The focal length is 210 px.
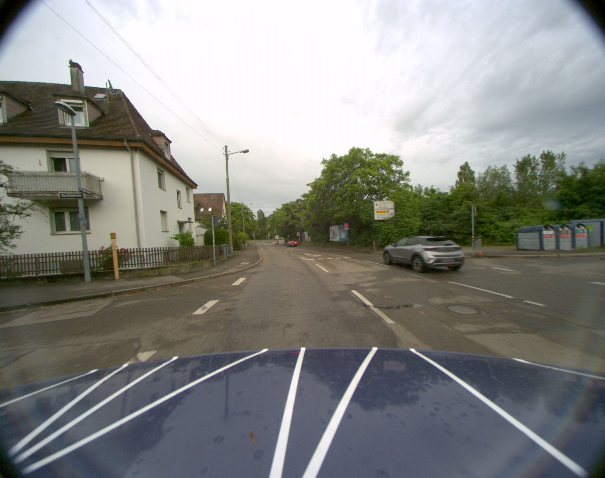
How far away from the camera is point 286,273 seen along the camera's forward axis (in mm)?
10333

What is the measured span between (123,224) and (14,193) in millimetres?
4021

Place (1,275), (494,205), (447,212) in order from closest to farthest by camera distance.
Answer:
(1,275) < (494,205) < (447,212)

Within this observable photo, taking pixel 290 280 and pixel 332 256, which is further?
pixel 332 256

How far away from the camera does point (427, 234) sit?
24615mm

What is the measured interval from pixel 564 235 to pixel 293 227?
57.5 metres

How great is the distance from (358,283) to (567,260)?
39.3 feet

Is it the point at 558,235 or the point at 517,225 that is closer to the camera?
the point at 558,235

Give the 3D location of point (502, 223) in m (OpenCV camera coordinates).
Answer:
(18.72, -1.64, 19.99)

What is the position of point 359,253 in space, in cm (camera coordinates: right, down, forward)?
(549, 120, 2087)

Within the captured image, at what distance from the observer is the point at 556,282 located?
665 centimetres

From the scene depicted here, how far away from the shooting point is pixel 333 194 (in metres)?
24.3

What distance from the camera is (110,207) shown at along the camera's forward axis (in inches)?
444

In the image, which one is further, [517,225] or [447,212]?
[447,212]

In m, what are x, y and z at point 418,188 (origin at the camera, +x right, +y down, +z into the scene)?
(19.61, -8.97, 36.26)

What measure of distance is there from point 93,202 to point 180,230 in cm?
611

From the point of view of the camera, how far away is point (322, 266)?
12.0 meters

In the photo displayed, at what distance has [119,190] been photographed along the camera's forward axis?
11.4m

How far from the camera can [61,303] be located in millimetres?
5945

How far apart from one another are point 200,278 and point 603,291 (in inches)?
503

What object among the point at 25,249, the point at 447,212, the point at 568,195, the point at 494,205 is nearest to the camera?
the point at 25,249

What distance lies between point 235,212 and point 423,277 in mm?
64673

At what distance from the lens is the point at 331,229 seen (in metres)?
35.9
